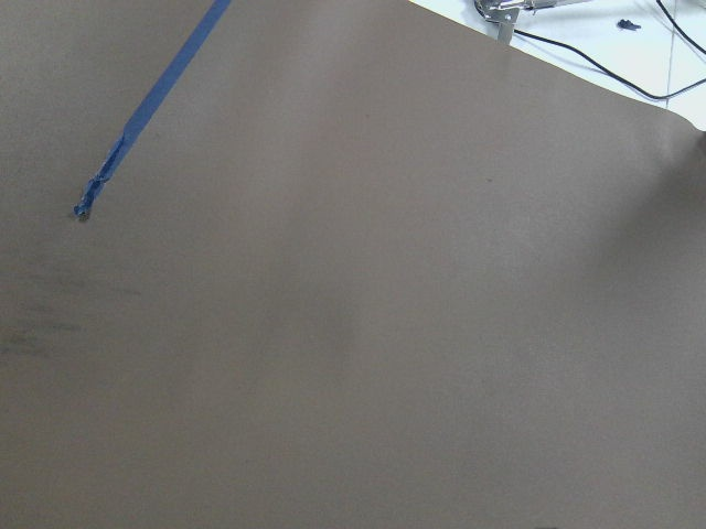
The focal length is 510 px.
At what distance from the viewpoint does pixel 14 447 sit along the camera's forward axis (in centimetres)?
22.5

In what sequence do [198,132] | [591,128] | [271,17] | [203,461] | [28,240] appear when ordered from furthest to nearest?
[591,128] → [271,17] → [198,132] → [28,240] → [203,461]

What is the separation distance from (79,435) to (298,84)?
0.776 ft

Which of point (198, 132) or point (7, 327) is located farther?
point (198, 132)

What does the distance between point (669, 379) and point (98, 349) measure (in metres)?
0.32

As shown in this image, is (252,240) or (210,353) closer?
(210,353)

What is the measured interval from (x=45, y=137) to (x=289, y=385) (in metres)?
0.19

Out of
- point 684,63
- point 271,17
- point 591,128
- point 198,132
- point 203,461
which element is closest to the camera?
point 203,461

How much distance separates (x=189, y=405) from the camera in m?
0.25

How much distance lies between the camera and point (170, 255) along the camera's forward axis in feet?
0.89

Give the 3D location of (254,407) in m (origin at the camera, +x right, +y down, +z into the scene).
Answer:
(-0.049, 0.069, 0.252)

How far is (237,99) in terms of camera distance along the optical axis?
1.043 ft

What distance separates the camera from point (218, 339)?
26.1cm

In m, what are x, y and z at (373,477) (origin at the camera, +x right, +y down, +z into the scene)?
(0.010, 0.103, 0.251)

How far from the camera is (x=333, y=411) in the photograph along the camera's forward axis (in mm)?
260

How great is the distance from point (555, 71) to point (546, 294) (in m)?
0.19

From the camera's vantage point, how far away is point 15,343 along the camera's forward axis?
0.24m

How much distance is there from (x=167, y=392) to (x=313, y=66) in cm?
22.4

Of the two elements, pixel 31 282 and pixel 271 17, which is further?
pixel 271 17

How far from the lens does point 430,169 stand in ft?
1.08

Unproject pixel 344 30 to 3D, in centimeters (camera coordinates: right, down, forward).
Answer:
(-0.6, -16.6, 35.9)

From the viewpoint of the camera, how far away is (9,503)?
0.22m
